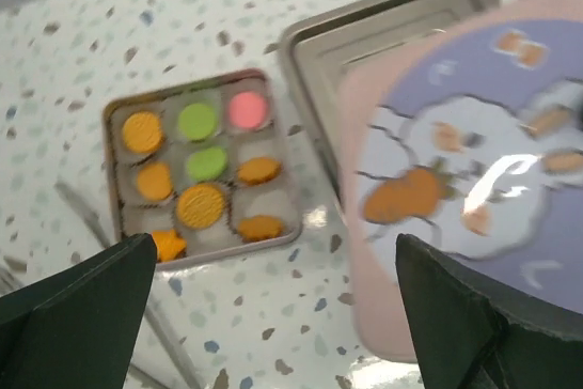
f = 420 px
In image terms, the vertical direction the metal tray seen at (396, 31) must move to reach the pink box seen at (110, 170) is down.
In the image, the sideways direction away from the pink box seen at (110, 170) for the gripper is right.
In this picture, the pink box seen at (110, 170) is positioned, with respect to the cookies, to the left.
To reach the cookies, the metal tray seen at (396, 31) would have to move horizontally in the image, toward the left.
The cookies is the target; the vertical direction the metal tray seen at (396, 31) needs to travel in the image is down.
